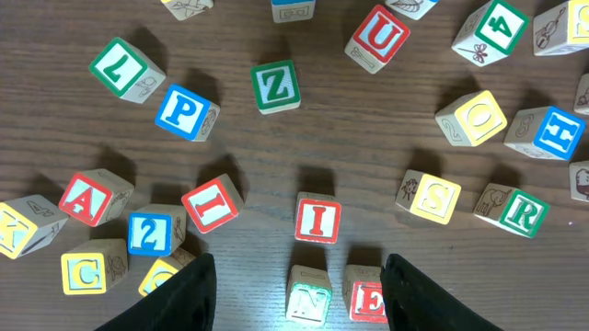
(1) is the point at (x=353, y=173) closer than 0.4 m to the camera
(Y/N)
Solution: Y.
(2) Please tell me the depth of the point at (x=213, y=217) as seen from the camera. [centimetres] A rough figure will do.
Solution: The camera is 21 cm from the point at (x=213, y=217).
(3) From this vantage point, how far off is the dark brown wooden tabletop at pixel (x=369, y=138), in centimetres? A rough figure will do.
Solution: 24 cm or so.
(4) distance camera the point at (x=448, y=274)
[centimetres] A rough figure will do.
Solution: Somewhere near 25 cm.
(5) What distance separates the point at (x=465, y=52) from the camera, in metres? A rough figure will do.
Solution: Roughly 0.23 m from the viewpoint.
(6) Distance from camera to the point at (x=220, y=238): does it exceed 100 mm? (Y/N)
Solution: Y.
